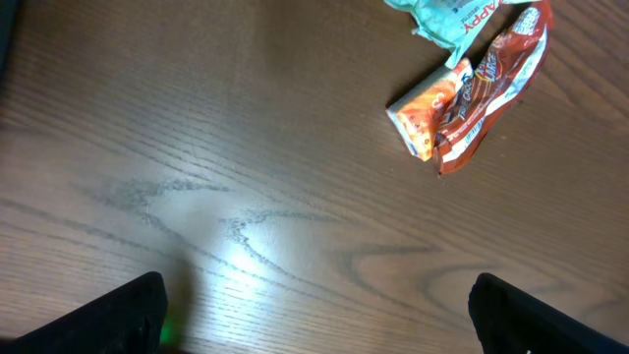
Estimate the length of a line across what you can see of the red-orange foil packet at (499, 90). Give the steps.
Actual size ≈ 3.7 cm
Endpoints: (475, 74), (514, 101)
Size in the image = √((514 − 475)² + (101 − 74)²) = 47 px
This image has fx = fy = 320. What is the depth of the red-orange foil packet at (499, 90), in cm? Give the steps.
Depth = focal length × actual size ÷ size in the image = 320 × 3.7 ÷ 47 = 25.2 cm
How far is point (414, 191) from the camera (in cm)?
31.0
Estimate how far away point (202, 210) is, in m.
0.284
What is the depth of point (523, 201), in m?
0.333
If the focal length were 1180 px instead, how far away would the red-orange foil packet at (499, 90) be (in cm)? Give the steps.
Depth = focal length × actual size ÷ size in the image = 1180 × 3.7 ÷ 47 = 92.9 cm
